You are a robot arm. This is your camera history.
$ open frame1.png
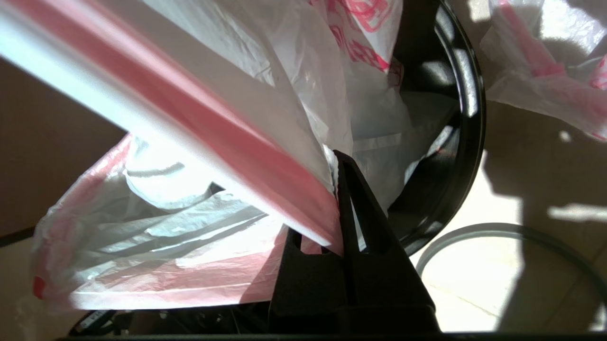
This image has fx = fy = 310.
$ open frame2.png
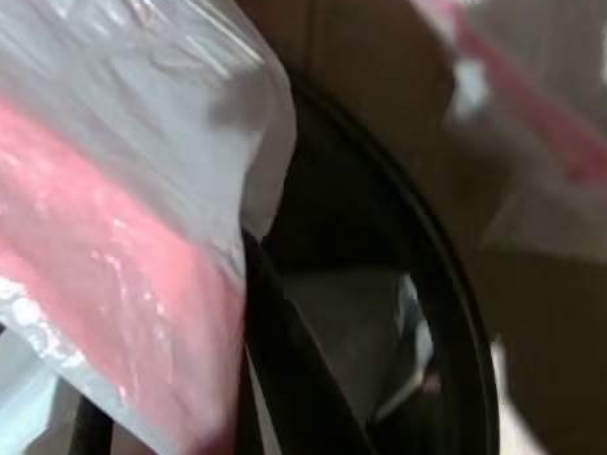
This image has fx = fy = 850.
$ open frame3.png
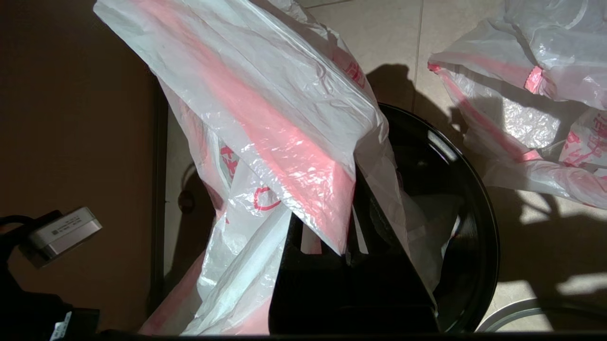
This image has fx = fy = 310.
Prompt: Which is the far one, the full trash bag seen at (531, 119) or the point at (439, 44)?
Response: the point at (439, 44)

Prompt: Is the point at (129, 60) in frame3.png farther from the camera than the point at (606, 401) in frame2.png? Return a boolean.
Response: true

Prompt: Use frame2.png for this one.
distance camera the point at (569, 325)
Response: 49.4 cm

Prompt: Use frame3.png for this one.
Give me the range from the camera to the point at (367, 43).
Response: 52.0 cm

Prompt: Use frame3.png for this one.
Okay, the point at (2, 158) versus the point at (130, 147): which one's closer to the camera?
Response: the point at (2, 158)

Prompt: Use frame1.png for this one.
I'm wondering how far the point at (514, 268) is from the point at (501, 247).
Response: 3.5 cm

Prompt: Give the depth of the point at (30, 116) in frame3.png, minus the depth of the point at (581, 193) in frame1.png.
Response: 21.1 cm

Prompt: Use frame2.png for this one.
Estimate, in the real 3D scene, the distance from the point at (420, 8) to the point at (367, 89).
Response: 4.9 cm

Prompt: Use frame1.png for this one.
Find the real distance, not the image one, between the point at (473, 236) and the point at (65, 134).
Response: 82.6 cm

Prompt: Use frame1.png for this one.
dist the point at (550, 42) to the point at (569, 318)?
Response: 36.4 cm

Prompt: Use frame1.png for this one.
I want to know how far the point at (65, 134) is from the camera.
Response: 66.5 cm

